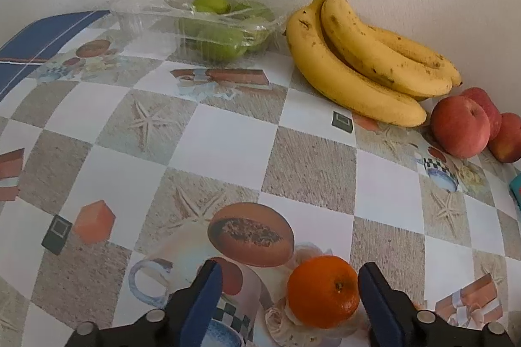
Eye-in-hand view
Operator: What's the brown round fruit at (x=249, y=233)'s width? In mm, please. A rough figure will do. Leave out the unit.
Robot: 54
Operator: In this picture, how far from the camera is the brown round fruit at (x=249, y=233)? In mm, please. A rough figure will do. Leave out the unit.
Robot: 156
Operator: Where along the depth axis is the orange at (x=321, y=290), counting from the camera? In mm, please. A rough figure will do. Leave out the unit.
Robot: 118
